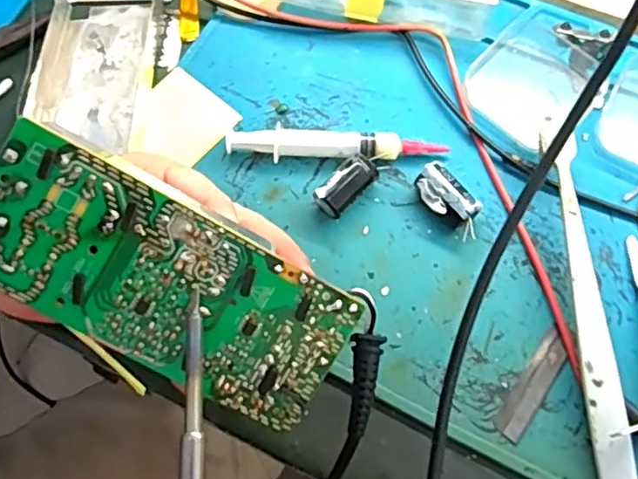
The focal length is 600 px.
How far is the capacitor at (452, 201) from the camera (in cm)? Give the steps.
Opposite edges: (417, 175), (472, 231)
Real span ≈ 3.9 cm
Span in pixels = sqrt((472 - 417)^2 + (231 - 175)^2) = 78 px
Distance from the camera = focal length * real span / span in pixels = 600 * 3.9 / 78 = 30.0 cm
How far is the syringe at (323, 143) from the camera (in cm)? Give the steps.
Opposite edges: (226, 147), (449, 147)
Real span ≈ 11.9 cm
Span in pixels = 449 - 226 = 223 px
Distance from the camera = focal length * real span / span in pixels = 600 * 11.9 / 223 = 32.0 cm
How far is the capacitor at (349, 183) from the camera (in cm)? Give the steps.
Opposite edges: (371, 160), (320, 212)
Real span ≈ 3.7 cm
Span in pixels = sqrt((371 - 320)^2 + (212 - 160)^2) = 73 px
Distance from the camera = focal length * real span / span in pixels = 600 * 3.7 / 73 = 30.4 cm
